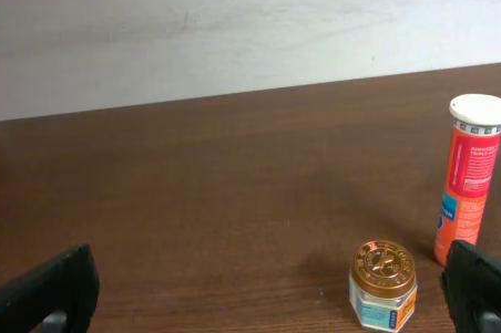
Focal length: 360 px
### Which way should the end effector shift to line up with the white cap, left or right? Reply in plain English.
Relative to the end effector, the white cap falls on the right.

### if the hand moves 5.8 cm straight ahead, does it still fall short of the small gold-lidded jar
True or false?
True.

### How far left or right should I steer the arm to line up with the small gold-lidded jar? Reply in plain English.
For the fingers to line up with the small gold-lidded jar, the hand should shift 6.7 cm to the right.

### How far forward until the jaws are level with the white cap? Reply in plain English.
The along-axis distance from the fingertips to the white cap works out to 13.3 cm.

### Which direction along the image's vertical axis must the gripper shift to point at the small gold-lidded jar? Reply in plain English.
Going by the hand-eye camera, the hand must shift toward the small gold-lidded jar down.

